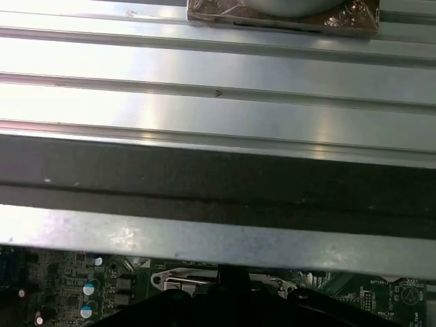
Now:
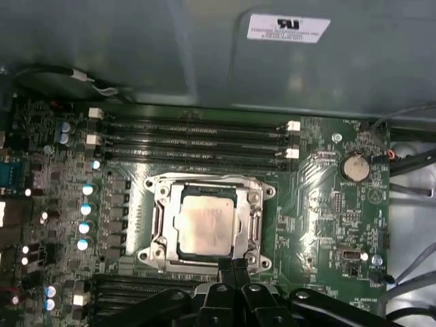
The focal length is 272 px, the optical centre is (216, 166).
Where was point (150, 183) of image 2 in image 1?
[158, 279]
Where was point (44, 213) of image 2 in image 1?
[39, 317]
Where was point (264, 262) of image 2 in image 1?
out of view
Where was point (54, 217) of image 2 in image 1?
[50, 319]
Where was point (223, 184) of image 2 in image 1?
hidden
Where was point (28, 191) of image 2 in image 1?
[22, 292]
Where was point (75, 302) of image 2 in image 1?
out of view
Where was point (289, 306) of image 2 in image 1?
on the gripper
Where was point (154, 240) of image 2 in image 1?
out of view
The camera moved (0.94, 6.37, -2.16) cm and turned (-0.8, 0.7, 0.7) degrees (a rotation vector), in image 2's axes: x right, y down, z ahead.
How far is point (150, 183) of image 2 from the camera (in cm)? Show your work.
In image 1: (158, 279)
Lens distortion: small
With the camera's turn undone = (158, 279) rotated by (0.8, -0.7, -0.7) degrees = (156, 276)
Disparity in y = 276 - 183 = 93 px
Pixels from centre = 276 - 166 = 110 px
Depth = (focal length × move down - pixels from centre × move ahead) / disparity = (272 × 6.37 - 110 × (-2.16)) / 93 = (1732.64 - (-237.6)) / 93 = 1970.24 / 93 = 21.2 cm
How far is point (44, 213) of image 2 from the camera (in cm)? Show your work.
In image 1: (39, 317)
Lens distortion: small
With the camera's turn undone = (39, 317) rotated by (0.8, -0.7, -0.7) degrees = (37, 315)
Disparity in y = 315 - 213 = 102 px
Pixels from centre = 315 - 166 = 149 px
Depth = (focal length × move down - pixels from centre × move ahead) / disparity = (272 × 6.37 - 149 × (-2.16)) / 102 = (1732.64 - (-321.84)) / 102 = 2054.48 / 102 = 20.1 cm
